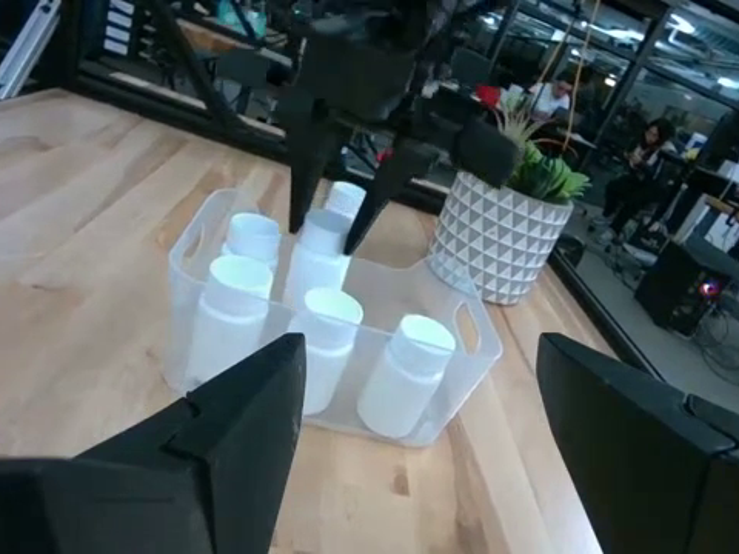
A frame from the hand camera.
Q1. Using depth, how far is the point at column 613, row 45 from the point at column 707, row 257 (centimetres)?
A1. 210.5 cm.

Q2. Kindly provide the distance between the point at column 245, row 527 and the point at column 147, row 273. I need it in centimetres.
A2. 34.8 cm.

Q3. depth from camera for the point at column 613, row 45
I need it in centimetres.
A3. 411.9 cm.

